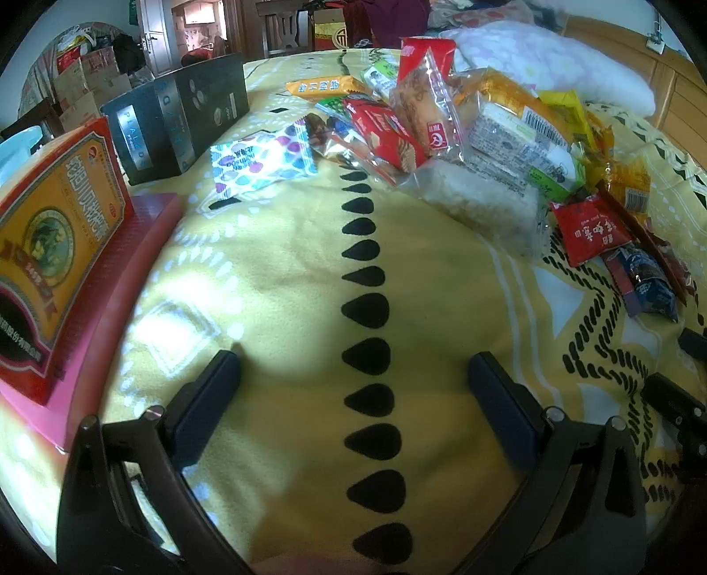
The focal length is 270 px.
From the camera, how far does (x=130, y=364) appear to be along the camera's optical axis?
0.09 metres

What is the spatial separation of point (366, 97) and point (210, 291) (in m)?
0.16

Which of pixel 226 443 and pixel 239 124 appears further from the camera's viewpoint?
pixel 239 124

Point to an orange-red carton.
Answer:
(53,256)

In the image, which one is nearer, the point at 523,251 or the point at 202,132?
the point at 523,251

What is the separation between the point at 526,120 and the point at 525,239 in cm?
9.4

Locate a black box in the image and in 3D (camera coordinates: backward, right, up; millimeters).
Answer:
(176, 119), at (-170, -151, 142)

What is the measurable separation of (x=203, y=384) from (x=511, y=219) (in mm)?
157

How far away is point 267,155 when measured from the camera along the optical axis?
0.541 feet

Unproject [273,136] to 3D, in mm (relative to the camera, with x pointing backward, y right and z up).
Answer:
(-163, -52, 100)

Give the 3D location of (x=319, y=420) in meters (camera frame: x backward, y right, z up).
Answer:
(-0.079, -0.009, -0.044)

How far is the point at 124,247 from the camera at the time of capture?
11.9 centimetres

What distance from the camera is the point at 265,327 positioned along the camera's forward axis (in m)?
0.10

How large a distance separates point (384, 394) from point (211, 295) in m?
0.08

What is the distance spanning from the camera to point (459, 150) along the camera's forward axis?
139mm

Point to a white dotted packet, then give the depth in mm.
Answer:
(261,161), 165 mm

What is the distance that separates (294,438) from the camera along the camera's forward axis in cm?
7.4

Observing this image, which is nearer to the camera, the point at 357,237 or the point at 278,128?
the point at 357,237

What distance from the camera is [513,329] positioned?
0.10 meters

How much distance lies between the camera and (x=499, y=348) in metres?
0.09
